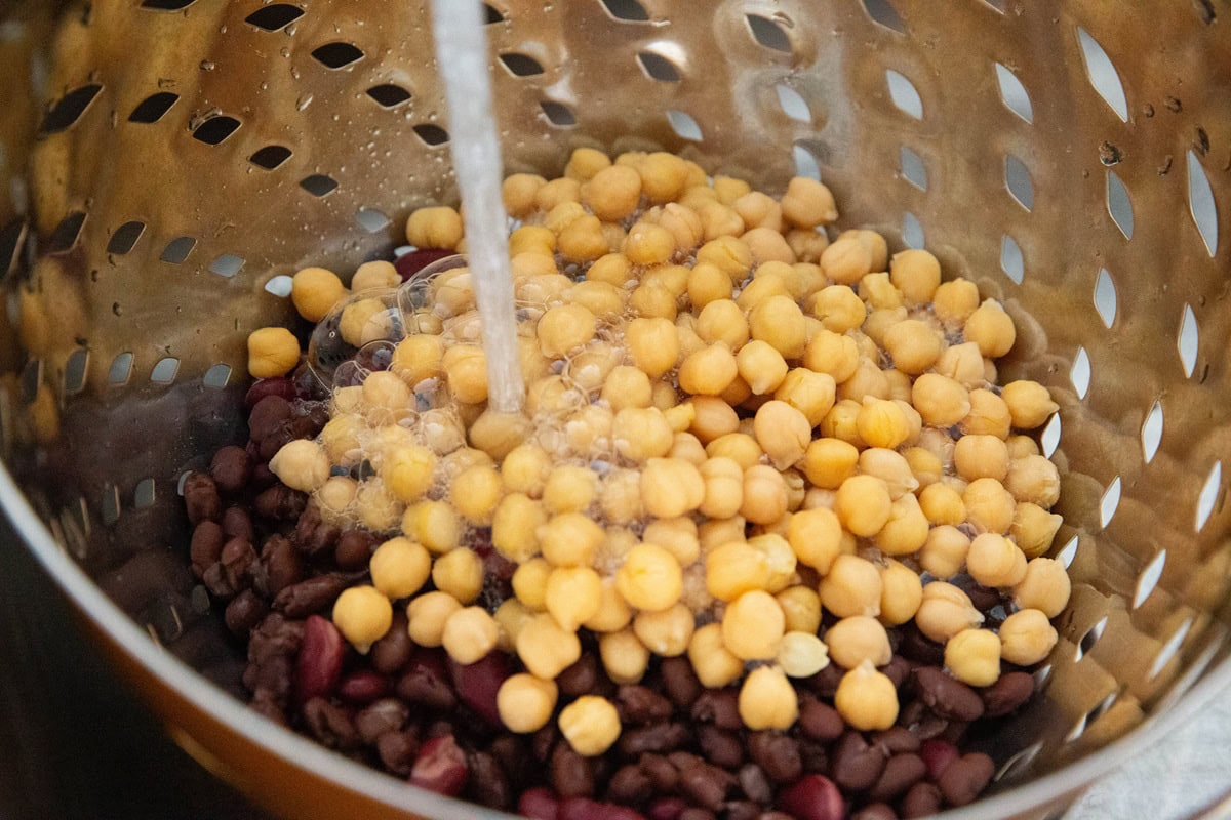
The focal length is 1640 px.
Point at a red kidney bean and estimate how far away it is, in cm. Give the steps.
Pixel: (319, 659)
Opposite edges: (310, 698), (325, 620)
Apparent size = √((325 - 310)² + (698 - 620)²) = 79 px
True size ≈ 1.6 cm
Distance = focal length × true size / apparent size = 1640 × 1.6 / 79 = 33.2 cm
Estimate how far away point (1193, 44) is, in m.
0.33
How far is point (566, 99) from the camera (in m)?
0.42
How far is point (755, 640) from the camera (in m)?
0.33
